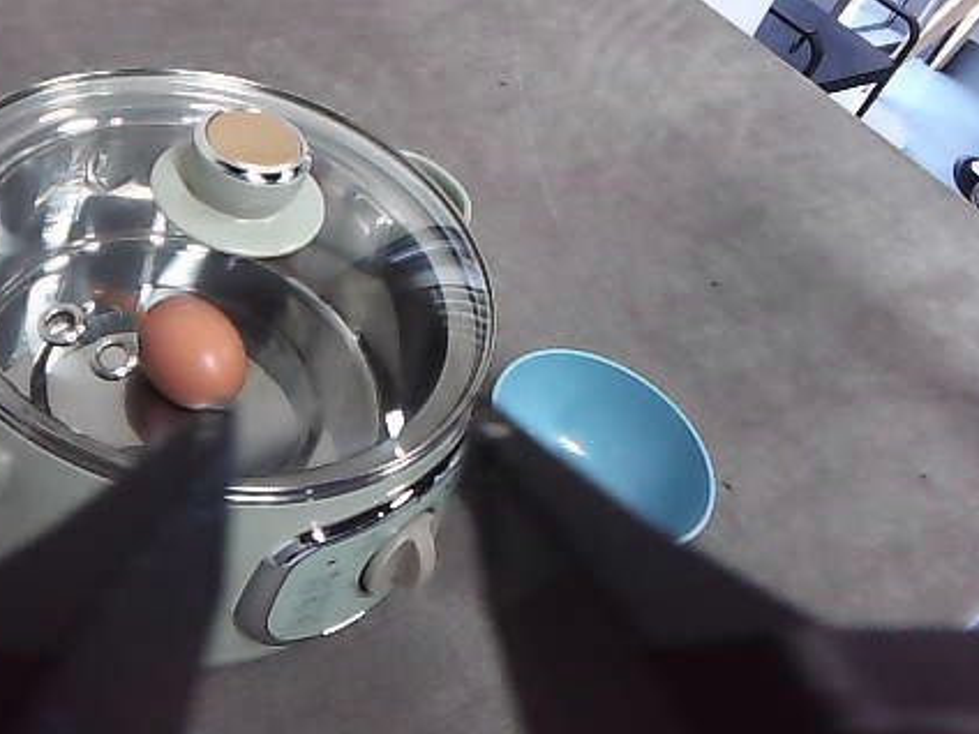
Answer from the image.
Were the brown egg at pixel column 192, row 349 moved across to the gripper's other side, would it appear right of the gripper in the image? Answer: yes
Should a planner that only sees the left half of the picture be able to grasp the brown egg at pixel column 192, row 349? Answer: yes
